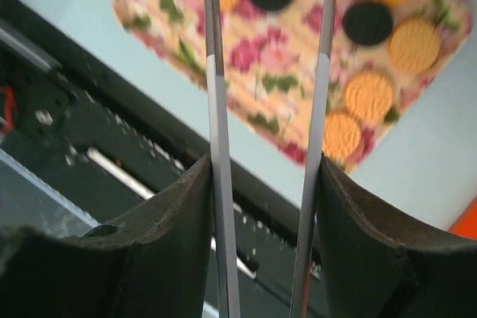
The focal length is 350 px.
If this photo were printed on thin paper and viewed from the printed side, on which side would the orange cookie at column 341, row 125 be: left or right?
right
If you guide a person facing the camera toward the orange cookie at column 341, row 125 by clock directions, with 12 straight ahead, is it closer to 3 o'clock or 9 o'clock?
9 o'clock
